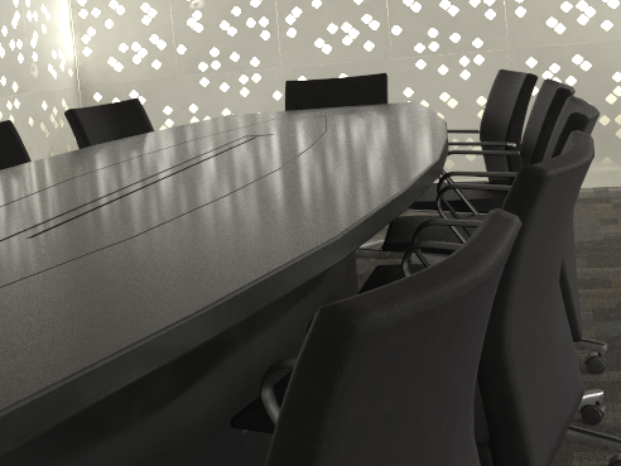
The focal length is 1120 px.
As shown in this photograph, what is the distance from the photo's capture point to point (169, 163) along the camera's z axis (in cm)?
278

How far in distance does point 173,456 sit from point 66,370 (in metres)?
0.74

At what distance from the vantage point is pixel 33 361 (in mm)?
1120

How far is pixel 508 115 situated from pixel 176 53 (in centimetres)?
286

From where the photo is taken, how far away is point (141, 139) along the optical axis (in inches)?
139

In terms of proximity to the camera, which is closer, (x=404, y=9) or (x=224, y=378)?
(x=224, y=378)

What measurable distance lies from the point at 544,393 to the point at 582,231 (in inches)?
129

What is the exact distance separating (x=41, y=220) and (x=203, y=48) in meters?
4.15

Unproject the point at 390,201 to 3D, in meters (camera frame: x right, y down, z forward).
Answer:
(0.14, -0.06, 1.94)

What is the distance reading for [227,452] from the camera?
199cm

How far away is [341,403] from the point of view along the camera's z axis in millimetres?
870

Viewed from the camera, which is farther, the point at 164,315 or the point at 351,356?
the point at 164,315

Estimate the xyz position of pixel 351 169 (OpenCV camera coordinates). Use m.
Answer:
(0.09, -0.13, 2.37)

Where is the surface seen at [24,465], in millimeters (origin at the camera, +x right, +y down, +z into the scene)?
(-374, 303, 1469)

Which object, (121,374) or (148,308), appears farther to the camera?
(148,308)

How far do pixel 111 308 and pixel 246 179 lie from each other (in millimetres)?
1059

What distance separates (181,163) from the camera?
277 centimetres

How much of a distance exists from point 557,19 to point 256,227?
4219mm

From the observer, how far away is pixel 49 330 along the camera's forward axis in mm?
1238

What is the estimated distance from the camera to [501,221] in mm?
1152

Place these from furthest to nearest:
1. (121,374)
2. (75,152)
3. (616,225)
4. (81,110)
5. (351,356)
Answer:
(616,225) → (81,110) → (75,152) → (121,374) → (351,356)

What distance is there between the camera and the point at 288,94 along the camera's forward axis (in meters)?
4.48

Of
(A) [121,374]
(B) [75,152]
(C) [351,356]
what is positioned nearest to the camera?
(C) [351,356]
